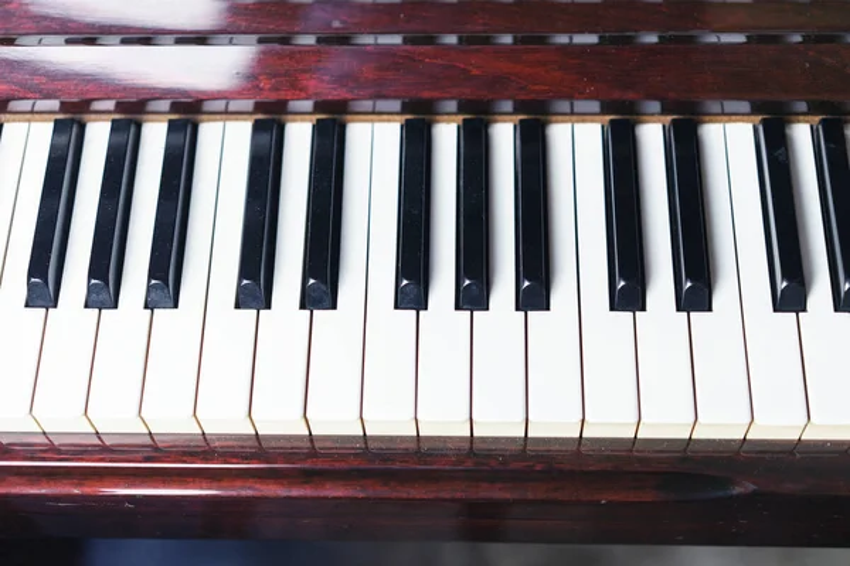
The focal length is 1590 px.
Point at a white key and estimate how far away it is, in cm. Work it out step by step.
Pixel: (760, 309)
Opposite edges: (734, 125), (785, 439)
Size in pixels = √((785 − 734)² + (439 − 125)²) = 318 px
Physical size ≈ 14.1 cm
Distance from the camera = focal length × physical size ÷ size in pixels = 1590 × 14.1 ÷ 318 = 70.5 cm
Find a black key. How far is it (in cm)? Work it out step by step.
Pixel: (779, 218)
Opposite edges: (768, 118), (791, 312)
Size in pixels = √((791 − 768)² + (312 − 118)²) = 195 px
Physical size ≈ 8.8 cm
Distance from the camera = focal length × physical size ÷ size in pixels = 1590 × 8.8 ÷ 195 = 71.8 cm
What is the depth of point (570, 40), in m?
0.717
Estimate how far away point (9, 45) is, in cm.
72.4
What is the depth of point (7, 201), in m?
0.742
